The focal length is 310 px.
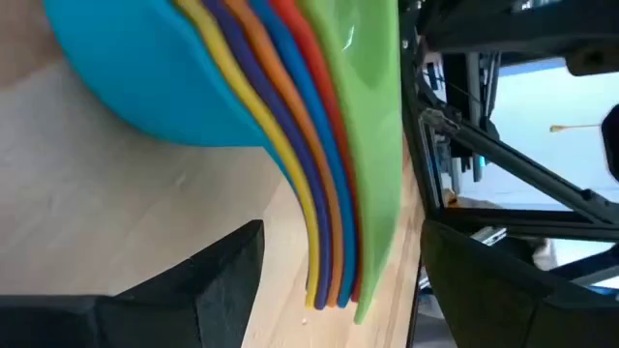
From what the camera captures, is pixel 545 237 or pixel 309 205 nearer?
pixel 309 205

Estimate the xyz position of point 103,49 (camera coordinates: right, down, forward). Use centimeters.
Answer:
(-4.8, -3.0, 7.1)

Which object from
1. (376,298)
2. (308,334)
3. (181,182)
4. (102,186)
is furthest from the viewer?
(376,298)

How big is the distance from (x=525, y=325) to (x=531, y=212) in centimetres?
46.5

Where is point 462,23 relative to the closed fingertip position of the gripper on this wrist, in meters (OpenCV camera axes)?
(0.053, -0.083, 0.020)

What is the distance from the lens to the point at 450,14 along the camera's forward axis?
5.12 inches

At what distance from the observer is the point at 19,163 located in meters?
0.072

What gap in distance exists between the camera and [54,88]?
0.256ft

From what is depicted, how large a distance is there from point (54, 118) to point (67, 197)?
2.0 centimetres

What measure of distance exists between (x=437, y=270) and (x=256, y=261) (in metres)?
0.054

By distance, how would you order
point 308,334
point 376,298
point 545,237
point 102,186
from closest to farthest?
point 102,186 → point 308,334 → point 376,298 → point 545,237

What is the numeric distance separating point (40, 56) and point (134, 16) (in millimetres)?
35

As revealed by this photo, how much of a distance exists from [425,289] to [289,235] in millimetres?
360

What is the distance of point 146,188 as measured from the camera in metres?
0.099

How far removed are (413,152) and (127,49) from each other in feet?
1.278

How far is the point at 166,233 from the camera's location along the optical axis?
0.345 feet

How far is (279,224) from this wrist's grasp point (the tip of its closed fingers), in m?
0.058

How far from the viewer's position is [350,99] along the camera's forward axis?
6.7 centimetres

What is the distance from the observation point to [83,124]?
0.274 feet

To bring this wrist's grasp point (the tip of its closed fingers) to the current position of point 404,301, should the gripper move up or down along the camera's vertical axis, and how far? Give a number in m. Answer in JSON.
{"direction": "down", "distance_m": 0.132}

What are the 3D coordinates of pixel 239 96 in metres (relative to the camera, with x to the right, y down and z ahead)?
(-0.015, -0.017, 0.064)

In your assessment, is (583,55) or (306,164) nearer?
(306,164)

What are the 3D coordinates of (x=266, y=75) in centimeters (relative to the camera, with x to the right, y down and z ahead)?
(-0.9, -2.1, 6.4)

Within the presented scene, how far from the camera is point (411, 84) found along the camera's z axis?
1.153 feet

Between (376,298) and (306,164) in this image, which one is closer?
(306,164)

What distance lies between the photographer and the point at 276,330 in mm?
158

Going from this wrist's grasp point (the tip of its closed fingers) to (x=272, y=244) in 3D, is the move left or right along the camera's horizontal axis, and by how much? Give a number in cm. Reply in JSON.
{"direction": "left", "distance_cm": 3.0}
